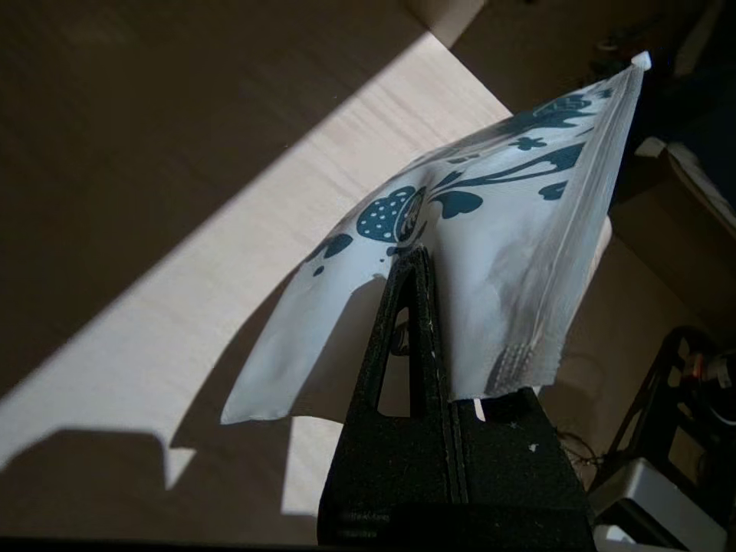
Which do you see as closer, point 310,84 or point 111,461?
point 111,461

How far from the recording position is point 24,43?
0.756ft

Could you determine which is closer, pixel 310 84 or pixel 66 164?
pixel 66 164

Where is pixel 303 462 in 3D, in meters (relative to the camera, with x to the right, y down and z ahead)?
(-0.028, 0.083, 0.221)

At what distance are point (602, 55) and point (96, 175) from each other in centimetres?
180.9

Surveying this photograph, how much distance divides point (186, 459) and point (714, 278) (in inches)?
57.45

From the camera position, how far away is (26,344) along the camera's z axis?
0.192 meters

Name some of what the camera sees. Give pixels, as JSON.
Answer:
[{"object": "pouch", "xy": [501, 230]}]

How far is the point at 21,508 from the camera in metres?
0.176

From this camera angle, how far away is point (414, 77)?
1.075ft

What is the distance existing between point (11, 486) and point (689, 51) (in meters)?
1.647

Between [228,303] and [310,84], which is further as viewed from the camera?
[310,84]

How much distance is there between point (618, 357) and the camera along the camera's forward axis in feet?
4.302

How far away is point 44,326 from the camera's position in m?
0.197

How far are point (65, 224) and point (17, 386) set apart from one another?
0.221 ft

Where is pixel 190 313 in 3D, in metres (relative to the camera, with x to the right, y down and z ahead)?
(-0.077, 0.016, 0.222)

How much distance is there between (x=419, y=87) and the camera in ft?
1.073

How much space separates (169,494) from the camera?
0.642ft
